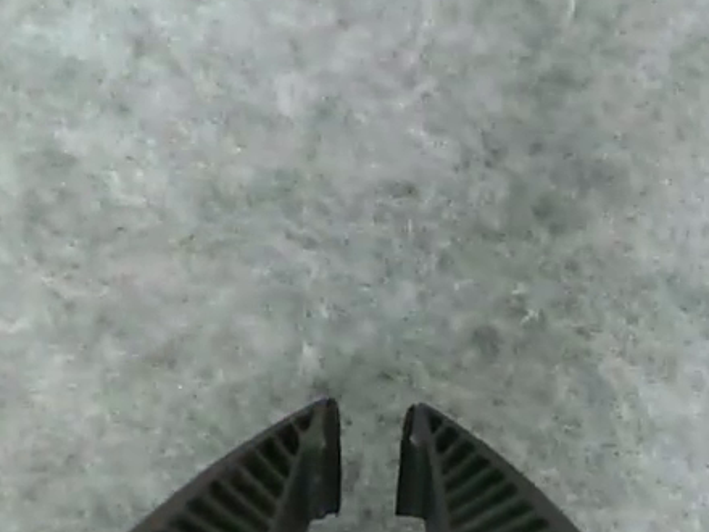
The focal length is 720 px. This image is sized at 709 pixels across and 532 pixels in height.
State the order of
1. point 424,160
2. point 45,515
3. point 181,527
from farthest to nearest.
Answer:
point 424,160 → point 45,515 → point 181,527

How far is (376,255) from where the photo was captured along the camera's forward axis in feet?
0.487

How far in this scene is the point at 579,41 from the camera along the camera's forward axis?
0.535 ft

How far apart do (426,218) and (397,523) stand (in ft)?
0.202

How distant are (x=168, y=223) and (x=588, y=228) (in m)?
0.088

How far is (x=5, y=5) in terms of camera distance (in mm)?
147

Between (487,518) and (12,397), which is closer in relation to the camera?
(487,518)

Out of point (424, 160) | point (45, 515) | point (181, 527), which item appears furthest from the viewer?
point (424, 160)

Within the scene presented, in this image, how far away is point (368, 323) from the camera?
0.146m

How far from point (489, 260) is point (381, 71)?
46mm

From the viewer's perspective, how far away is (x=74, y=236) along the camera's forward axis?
0.140 meters

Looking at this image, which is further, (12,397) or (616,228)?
(616,228)

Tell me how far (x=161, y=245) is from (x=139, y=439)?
0.037m

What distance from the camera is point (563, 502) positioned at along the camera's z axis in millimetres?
145

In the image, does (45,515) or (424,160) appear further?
(424,160)

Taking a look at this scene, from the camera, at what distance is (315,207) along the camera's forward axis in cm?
14.8

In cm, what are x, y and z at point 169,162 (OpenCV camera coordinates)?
(-3.6, -2.0, 14.6)

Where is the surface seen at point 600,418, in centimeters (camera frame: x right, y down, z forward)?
(5.2, 3.2, 14.9)

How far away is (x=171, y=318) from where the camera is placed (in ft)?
0.461

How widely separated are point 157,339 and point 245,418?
0.022 m

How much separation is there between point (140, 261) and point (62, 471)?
0.041 m

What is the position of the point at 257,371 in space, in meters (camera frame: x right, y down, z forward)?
(-0.019, 0.020, 0.141)

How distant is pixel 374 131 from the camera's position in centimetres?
15.3
